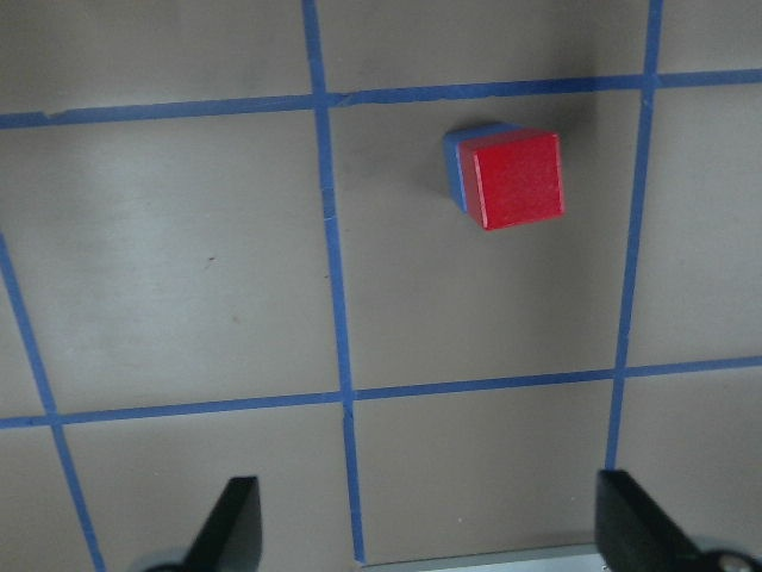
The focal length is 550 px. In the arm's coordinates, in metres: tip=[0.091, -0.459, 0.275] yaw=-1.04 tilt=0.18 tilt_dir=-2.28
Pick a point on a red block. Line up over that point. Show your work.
Red block: pixel (512, 167)
Spot straight below the gripper: (376, 258)
Gap right in the image ≈ 0.076 m
Gap up in the image ≈ 0.075 m
Image right, in the arm's axes = (cos(yaw), sin(yaw)) = (cos(-1.04), sin(-1.04)) = (0.506, -0.862)
Image up, in the arm's axes = (-sin(yaw), cos(yaw)) = (0.862, 0.506)
Move = gap right × image right + gap up × image up = 0.076 × (0.506, -0.862) + 0.075 × (0.862, 0.506) = (0.103, -0.028) m
Goal = tip + move = (0.091, -0.459) + (0.103, -0.028) = (0.194, -0.487) m
Distance to move = √(0.103² + (-0.028)²) = 0.107 m
Already lined up (within 0.02 m)? 0.107 ≥ 0.02, so no
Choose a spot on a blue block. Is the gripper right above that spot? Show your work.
Blue block: pixel (454, 137)
Spot straight below the gripper: (376, 258)
Gap right in the image ≈ 0.054 m
Gap up in the image ≈ 0.090 m
Image right, in the arm's axes = (cos(yaw), sin(yaw)) = (cos(-1.04), sin(-1.04)) = (0.506, -0.862)
Image up, in the arm's axes = (-sin(yaw), cos(yaw)) = (0.862, 0.506)
Move = gap right × image right + gap up × image up = 0.054 × (0.506, -0.862) + 0.090 × (0.862, 0.506) = (0.105, -0.001) m
Goal = tip + move = (0.091, -0.459) + (0.105, -0.001) = (0.196, -0.460) m
Distance to move = √(0.105² + (-0.001)²) = 0.105 m
Lined up (within 0.02 m)? 0.105 ≥ 0.02, so no
